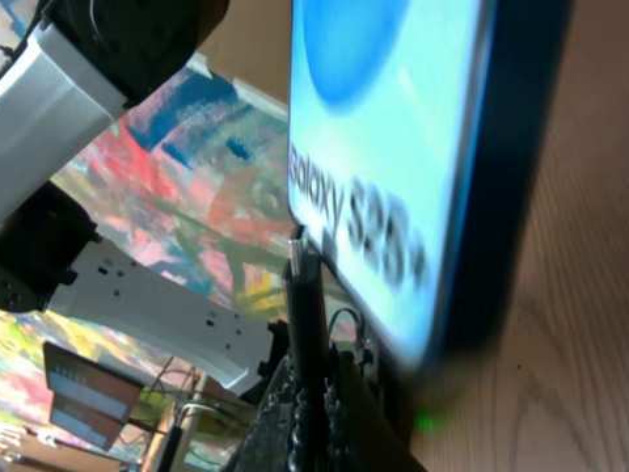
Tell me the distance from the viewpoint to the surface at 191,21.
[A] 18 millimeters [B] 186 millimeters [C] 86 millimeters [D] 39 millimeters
[B] 186 millimeters
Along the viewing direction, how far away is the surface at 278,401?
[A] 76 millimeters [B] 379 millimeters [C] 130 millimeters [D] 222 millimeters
[A] 76 millimeters
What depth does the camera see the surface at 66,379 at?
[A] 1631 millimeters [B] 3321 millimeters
[A] 1631 millimeters
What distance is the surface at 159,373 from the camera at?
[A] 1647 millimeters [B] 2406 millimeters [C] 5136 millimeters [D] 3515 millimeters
[A] 1647 millimeters
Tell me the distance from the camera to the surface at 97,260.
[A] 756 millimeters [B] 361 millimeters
[B] 361 millimeters
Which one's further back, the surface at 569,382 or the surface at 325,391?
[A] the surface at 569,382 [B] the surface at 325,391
[A] the surface at 569,382
